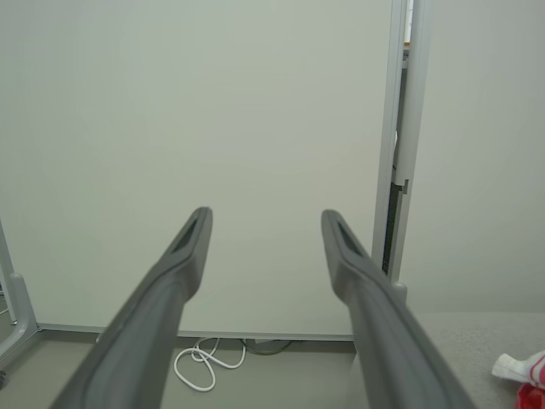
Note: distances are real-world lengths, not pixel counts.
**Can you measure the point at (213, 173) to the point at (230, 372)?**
52.5 cm

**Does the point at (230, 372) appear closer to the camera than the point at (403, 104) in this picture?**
nope

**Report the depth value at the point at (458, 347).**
34.2 cm

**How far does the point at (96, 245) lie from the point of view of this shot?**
70.4 cm

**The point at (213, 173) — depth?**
63.8 cm

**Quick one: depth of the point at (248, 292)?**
72.3 cm

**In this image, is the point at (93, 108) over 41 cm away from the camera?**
yep

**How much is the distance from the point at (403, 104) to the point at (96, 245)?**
80.6 cm

